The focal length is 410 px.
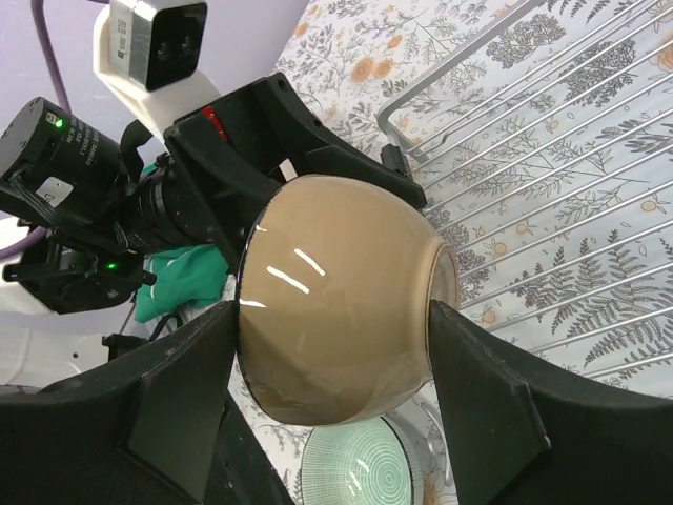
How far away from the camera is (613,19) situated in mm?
348

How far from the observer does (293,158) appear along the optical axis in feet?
0.854

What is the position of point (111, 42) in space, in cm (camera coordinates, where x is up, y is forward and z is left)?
(10.4, 19.7, 10.9)

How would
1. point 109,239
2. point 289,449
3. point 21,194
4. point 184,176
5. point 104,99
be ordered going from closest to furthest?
point 184,176
point 21,194
point 109,239
point 289,449
point 104,99

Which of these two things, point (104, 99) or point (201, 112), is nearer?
point (201, 112)

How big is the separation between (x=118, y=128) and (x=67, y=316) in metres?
0.367

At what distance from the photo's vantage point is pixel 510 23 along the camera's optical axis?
0.311 meters

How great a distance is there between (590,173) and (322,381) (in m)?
0.298

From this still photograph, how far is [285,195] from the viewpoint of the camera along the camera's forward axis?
0.502 ft

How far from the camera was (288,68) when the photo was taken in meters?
0.699

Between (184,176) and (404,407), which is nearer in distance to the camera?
(184,176)

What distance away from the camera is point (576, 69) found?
0.357m

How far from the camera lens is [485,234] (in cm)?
37.0

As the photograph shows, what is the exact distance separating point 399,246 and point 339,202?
27mm

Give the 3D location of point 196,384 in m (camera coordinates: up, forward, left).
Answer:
(-0.032, 0.104, 0.036)

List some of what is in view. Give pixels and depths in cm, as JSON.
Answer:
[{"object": "tan bowl", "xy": [337, 263], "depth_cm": 13.8}]

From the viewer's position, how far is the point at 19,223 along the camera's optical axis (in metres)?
0.295

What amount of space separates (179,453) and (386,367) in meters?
0.071
